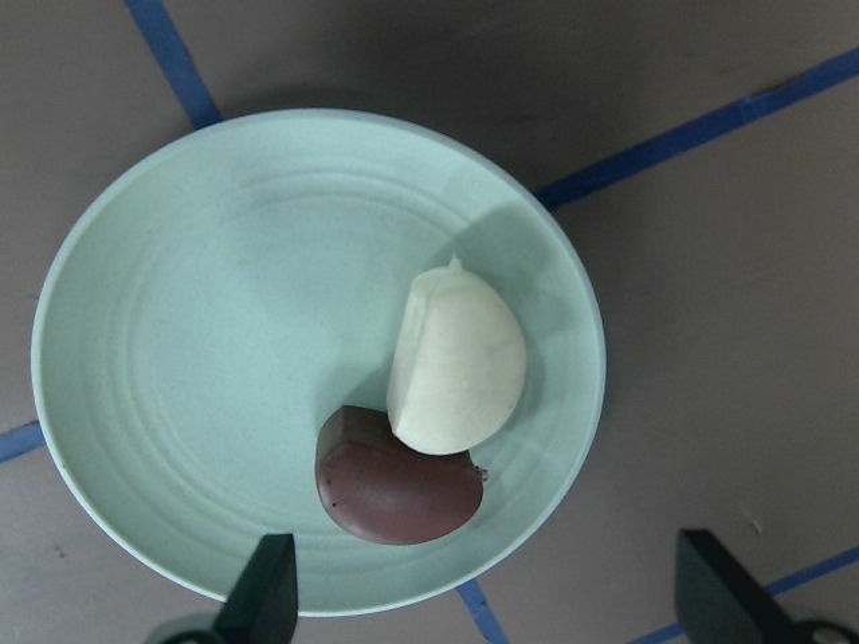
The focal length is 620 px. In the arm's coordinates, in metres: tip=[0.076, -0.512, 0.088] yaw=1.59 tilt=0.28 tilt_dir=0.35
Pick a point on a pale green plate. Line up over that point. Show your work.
Pale green plate: at (222, 302)
Spot straight below the gripper: (453, 430)
Offset right in the picture ≈ -0.080 m
Offset up in the picture ≈ 0.037 m
Picture right, in the arm's axes = (cos(yaw), sin(yaw)) = (cos(1.59), sin(1.59)) = (-0.019, 1.000)
Picture up, in the arm's axes = (-sin(yaw), cos(yaw)) = (-1.000, -0.019)
Move = offset right * picture right + offset up * picture up = -0.080 * (-0.019, 1.000) + 0.037 * (-1.000, -0.019) = (-0.035, -0.081) m
New position = tip + move = (0.076, -0.512) + (-0.035, -0.081) = (0.041, -0.593) m
Distance to move = sqrt((-0.035)^2 + (-0.081)^2) = 0.088 m
Lined up before moving (within 0.02 m)? 0.088 >= 0.02, so no
